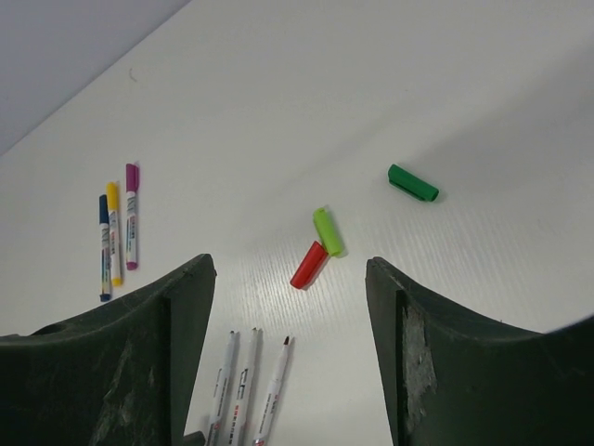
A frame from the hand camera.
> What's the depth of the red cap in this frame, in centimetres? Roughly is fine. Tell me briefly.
The range from the camera to the red cap is 30 cm.
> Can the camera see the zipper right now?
No
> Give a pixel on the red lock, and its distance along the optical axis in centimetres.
I can't see the red lock here.
